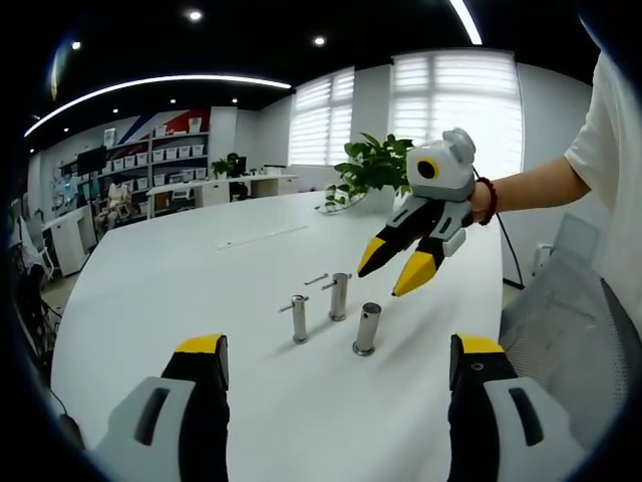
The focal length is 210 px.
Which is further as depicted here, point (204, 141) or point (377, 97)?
point (204, 141)

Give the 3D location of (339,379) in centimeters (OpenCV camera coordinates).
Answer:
(0.4, 14.0, 19.1)

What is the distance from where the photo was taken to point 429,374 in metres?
0.191

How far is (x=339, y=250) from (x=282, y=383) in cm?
35.9

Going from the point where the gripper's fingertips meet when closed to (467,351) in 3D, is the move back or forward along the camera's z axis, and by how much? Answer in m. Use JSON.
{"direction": "back", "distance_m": 0.037}

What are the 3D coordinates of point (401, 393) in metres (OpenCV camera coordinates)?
(0.068, 0.151, 0.171)

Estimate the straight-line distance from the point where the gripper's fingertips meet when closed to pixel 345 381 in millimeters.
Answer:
111

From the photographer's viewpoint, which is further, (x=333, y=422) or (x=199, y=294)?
(x=199, y=294)

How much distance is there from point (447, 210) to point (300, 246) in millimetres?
378

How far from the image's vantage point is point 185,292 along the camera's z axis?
0.970 ft

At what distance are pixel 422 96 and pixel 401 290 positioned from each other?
2.898 m

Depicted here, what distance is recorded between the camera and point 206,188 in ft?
8.131

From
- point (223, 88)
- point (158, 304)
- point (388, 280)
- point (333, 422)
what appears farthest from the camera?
point (223, 88)

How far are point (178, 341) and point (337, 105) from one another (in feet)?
12.582

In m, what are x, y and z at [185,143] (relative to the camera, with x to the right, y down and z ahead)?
(-3.556, -2.405, 3.670)

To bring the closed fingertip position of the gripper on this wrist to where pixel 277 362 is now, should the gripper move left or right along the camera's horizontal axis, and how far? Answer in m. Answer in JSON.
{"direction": "left", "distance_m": 0.068}

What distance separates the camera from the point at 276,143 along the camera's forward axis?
4534 mm

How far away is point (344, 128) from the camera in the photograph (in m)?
3.094

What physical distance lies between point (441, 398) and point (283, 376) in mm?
170

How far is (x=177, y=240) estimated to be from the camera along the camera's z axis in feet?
1.665

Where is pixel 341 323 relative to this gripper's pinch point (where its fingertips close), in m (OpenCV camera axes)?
(0.005, 0.048, 0.159)

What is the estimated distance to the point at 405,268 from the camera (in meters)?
0.190

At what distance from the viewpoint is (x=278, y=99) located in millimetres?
4216

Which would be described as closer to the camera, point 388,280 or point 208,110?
point 388,280

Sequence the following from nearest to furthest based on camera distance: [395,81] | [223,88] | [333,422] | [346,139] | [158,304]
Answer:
[333,422] < [158,304] < [395,81] < [346,139] < [223,88]

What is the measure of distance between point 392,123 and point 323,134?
142.7 cm

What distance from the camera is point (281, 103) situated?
13.625 ft
